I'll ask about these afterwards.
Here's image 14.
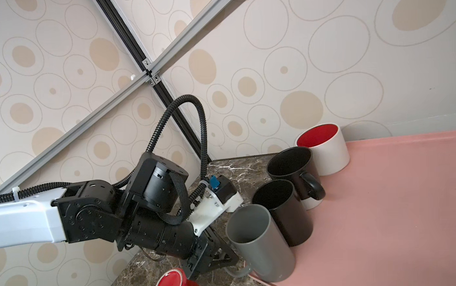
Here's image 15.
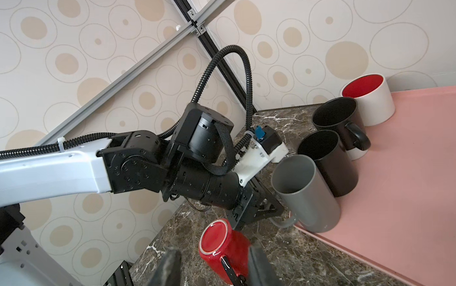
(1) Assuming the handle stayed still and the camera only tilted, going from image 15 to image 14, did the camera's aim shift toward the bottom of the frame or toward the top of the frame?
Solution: toward the top of the frame
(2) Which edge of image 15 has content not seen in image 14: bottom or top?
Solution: bottom
